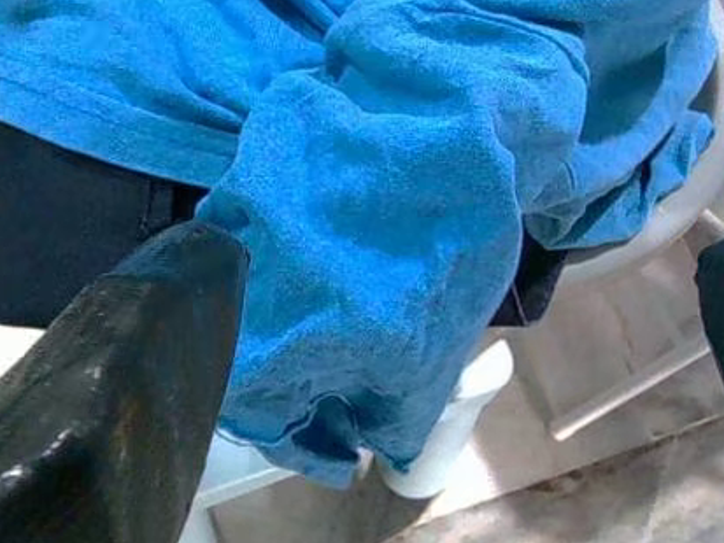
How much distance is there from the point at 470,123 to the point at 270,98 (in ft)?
0.151

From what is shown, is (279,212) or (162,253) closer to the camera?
(162,253)

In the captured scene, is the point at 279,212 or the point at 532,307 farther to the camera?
the point at 532,307

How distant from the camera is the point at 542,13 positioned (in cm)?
16.1

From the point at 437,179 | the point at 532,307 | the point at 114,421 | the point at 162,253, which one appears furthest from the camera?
the point at 532,307

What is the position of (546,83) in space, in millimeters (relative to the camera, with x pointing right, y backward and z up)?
(41, -154, 42)

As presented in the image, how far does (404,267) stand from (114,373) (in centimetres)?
9.6

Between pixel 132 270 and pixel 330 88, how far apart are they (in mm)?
90

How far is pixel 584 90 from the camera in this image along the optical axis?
0.161 meters

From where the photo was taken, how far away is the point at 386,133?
0.489ft

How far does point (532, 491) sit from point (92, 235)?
0.716 metres

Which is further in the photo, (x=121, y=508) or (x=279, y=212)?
(x=279, y=212)

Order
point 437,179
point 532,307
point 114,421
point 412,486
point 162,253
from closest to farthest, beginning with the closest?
1. point 114,421
2. point 162,253
3. point 437,179
4. point 532,307
5. point 412,486

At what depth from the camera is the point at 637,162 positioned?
0.214 m

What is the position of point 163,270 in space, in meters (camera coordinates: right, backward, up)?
(-0.022, -0.083, 0.000)

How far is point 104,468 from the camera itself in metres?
0.065

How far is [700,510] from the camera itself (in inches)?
32.05

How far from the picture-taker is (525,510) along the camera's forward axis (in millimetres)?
785

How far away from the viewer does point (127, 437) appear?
0.068 meters

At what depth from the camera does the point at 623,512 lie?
0.800 meters

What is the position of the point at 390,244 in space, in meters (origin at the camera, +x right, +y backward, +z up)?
(0.007, -0.156, 0.006)

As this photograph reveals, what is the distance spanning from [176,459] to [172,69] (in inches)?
4.68

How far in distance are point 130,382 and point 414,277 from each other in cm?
9.5
